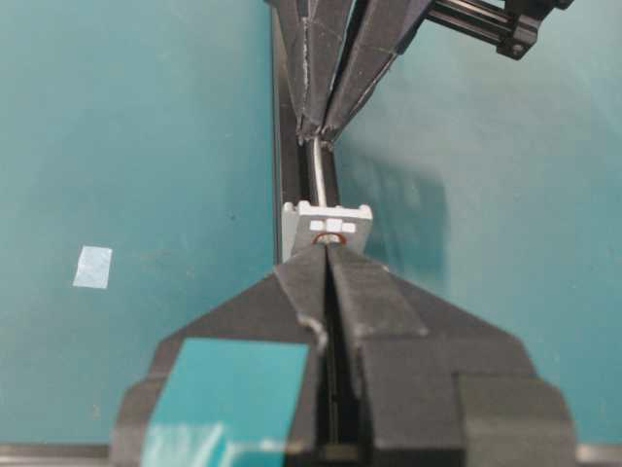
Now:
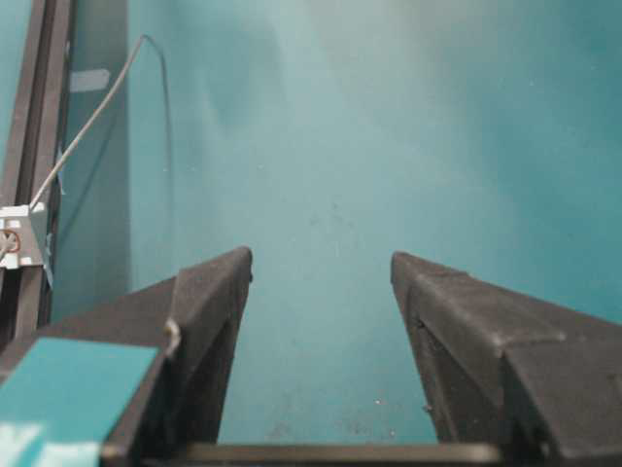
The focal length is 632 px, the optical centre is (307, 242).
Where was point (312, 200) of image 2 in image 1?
[588, 234]
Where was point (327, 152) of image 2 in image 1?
[591, 178]
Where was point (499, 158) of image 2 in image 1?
out of view
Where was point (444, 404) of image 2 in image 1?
on the gripper
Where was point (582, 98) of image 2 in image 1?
out of view
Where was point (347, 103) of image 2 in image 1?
[600, 125]
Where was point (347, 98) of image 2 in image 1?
[599, 119]
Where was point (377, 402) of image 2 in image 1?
out of view
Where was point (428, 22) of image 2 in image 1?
out of view
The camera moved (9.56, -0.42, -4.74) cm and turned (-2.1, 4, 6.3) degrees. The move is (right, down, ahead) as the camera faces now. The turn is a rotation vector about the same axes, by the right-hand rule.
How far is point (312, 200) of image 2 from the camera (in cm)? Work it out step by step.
Match in image 1: (588, 234)
Lens distortion: small
Without the rotation = (588, 234) rotated by (2.1, -4, -6.3) degrees = (534, 184)
Shift in x = 534 - 312 = 222 px
Pixels from centre = 534 - 307 = 227 px
Depth = (focal length * move right - pixels from centre * move ahead) / shift = (632 * 9.56 - 227 * (-4.74)) / 222 = (6041.92 - (-1075.98)) / 222 = 7117.9 / 222 = 32.1 cm
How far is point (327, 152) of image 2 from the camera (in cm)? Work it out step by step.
Match in image 1: (591, 178)
Lens distortion: small
Without the rotation = (591, 178) rotated by (2.1, -4, -6.3) degrees = (531, 129)
Shift in x = 531 - 327 = 204 px
Pixels from centre = 531 - 307 = 224 px
Depth = (focal length * move right - pixels from centre * move ahead) / shift = (632 * 9.56 - 224 * (-4.74)) / 204 = (6041.92 - (-1061.76)) / 204 = 7103.68 / 204 = 34.8 cm
